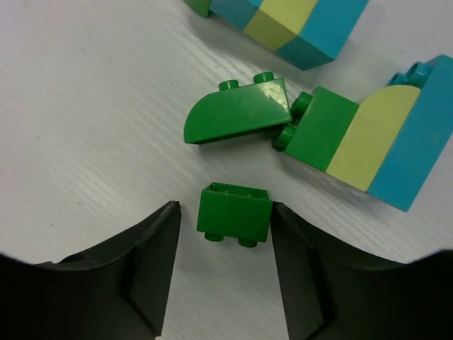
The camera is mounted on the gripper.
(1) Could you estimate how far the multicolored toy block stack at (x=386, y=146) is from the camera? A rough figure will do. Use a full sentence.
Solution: The camera sees the multicolored toy block stack at (x=386, y=146) at a depth of 11 cm.
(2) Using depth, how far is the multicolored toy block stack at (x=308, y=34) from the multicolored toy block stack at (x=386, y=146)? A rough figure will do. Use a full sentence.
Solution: The distance separating the multicolored toy block stack at (x=308, y=34) and the multicolored toy block stack at (x=386, y=146) is roughly 5 cm.
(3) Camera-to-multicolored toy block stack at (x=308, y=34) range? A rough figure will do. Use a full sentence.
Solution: The multicolored toy block stack at (x=308, y=34) appears at a camera distance of 11 cm.
